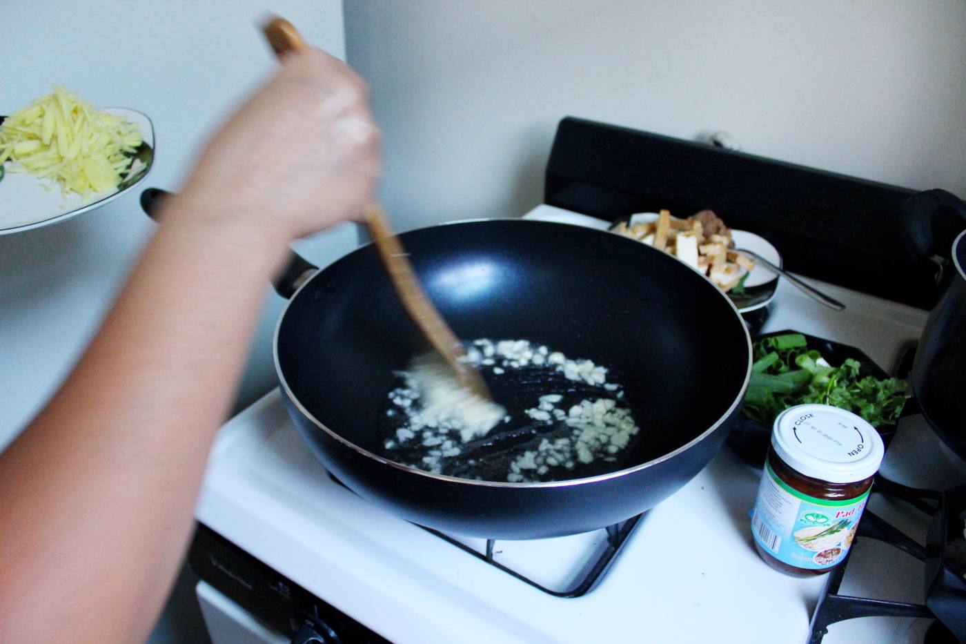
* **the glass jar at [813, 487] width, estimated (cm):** 6
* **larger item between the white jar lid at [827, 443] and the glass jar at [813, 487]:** glass jar
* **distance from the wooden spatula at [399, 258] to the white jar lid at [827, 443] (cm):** 27
